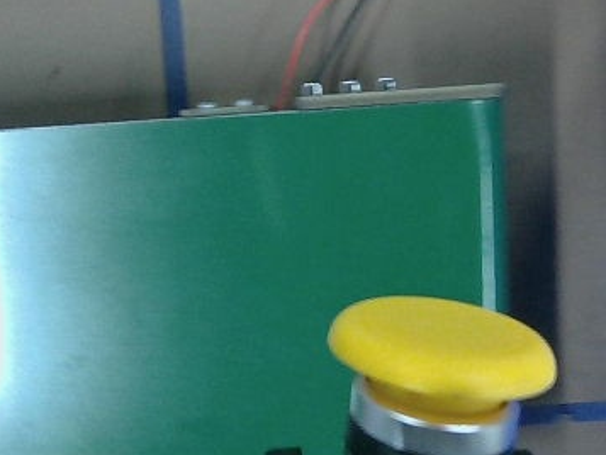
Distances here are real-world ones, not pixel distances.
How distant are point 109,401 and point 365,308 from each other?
0.635 feet

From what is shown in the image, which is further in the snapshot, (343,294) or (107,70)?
(107,70)

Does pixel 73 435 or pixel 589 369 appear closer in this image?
pixel 73 435

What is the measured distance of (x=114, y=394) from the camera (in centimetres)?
32.2

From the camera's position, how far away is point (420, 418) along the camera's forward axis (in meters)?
0.138

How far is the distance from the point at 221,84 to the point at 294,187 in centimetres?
8.8

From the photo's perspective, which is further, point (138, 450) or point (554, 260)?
point (554, 260)

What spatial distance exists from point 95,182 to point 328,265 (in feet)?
0.316

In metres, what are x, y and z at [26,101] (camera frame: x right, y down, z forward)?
(-0.130, -0.059, 0.376)

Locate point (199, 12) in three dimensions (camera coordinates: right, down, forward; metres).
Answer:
(-0.048, -0.100, 0.367)

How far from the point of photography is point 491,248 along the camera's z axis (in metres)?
0.310

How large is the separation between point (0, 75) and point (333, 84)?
0.510 ft

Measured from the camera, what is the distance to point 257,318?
316mm

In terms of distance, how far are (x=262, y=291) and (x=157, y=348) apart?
0.048 meters

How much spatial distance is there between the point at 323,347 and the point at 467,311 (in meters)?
0.159

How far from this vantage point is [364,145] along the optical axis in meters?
0.305

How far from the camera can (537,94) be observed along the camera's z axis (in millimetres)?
365

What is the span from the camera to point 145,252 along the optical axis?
314 mm

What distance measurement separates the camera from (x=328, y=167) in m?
0.307

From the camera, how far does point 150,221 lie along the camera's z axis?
0.312 m

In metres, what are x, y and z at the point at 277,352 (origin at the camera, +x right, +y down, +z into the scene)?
(-0.010, 0.050, 0.317)
